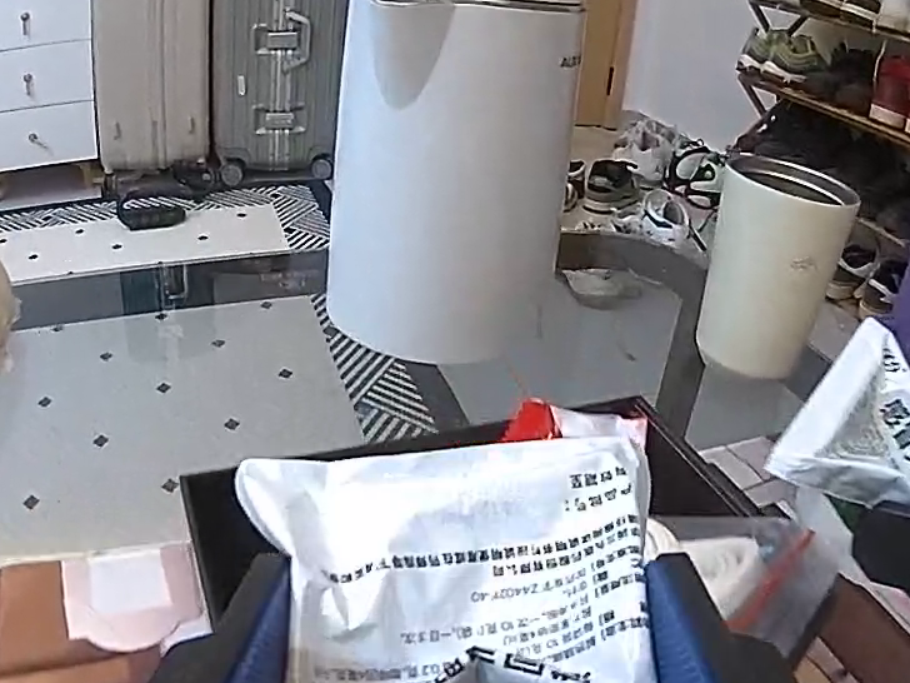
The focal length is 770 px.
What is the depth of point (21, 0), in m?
1.435
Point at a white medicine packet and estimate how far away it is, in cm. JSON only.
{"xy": [865, 439], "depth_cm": 16.4}
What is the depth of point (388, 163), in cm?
39.6
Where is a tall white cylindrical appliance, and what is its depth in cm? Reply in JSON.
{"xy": [463, 61], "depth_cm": 35.9}
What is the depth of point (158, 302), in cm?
47.5
